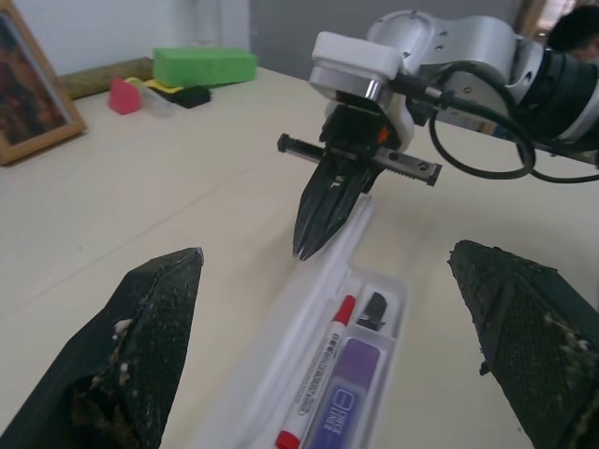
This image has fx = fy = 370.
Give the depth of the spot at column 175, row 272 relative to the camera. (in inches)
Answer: The distance from the camera to the spot at column 175, row 272 is 3.2 inches.
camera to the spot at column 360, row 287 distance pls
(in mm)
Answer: Looking through the camera, the spot at column 360, row 287 is about 322 millimetres away.
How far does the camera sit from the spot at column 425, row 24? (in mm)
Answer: Seen from the camera, the spot at column 425, row 24 lies at a depth of 268 millimetres.
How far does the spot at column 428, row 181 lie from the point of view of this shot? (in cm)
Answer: From the lens, the spot at column 428, row 181 is about 25.5 centimetres away.
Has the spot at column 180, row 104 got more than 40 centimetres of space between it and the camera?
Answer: yes
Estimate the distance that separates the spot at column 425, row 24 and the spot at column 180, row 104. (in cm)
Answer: The actual distance between the spot at column 425, row 24 and the spot at column 180, row 104 is close to 53.1 centimetres.
